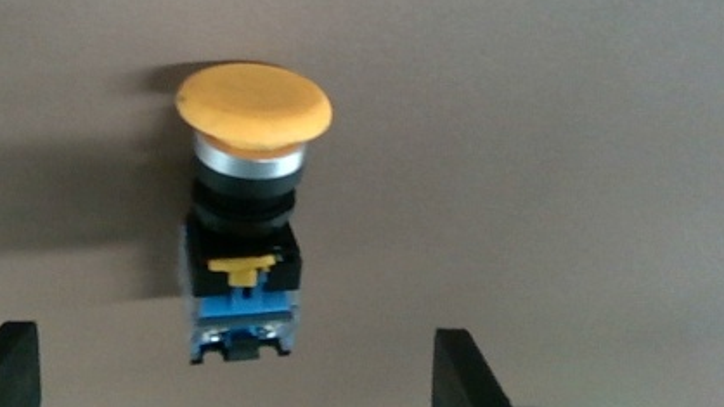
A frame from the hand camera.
How far do the arm's fingertips sit from the button at 246,208, in cm? Tell me briefly.
Answer: Around 3.8 centimeters, I'd say.
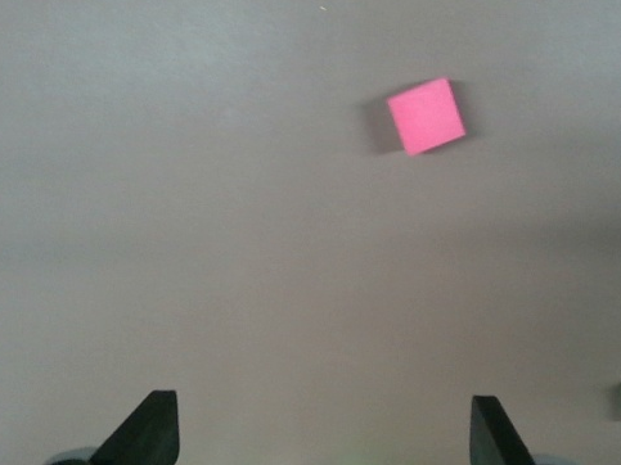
How far do the arm's fingertips sit from the red cube at 426,117, in cm? Tell me briefly.
Answer: Around 37.4 centimeters, I'd say.
